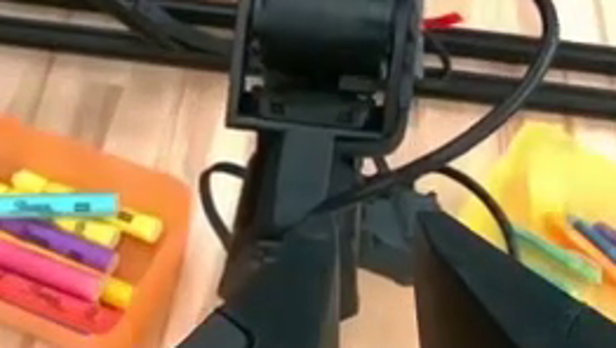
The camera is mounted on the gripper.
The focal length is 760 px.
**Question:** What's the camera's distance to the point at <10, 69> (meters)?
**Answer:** Approximately 0.67 m.

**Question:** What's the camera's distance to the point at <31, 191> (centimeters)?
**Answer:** Approximately 57 cm.

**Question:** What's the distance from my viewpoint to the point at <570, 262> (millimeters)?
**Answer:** Approximately 588 mm.

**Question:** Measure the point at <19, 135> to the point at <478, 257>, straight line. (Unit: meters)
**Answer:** Approximately 0.55 m.

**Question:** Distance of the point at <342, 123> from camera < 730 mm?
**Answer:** Yep.

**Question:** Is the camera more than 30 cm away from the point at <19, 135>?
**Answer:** Yep.

